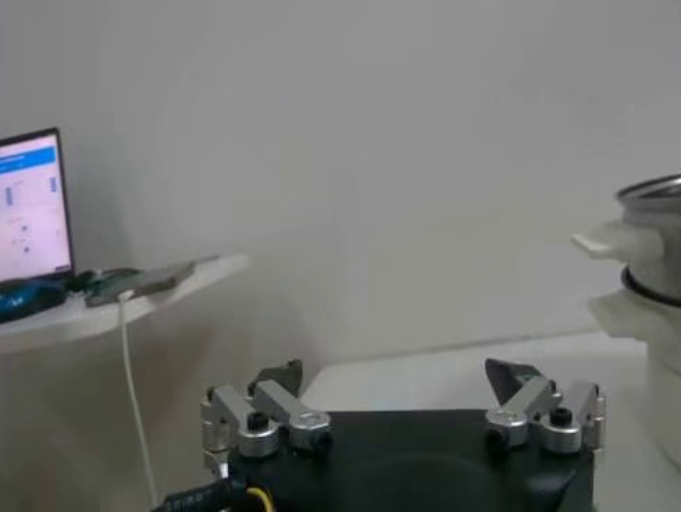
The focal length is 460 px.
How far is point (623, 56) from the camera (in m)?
0.602
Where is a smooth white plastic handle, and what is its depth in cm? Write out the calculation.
Pixel: (621, 242)
Edges: (574, 242), (662, 242)
Size in pixels = 662 - 574 = 88 px
Real size ≈ 6.2 cm
Depth = focal length × real size / size in pixels = 460 × 6.2 / 88 = 32.4 cm
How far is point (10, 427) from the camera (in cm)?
91.3
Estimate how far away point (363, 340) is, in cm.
74.7
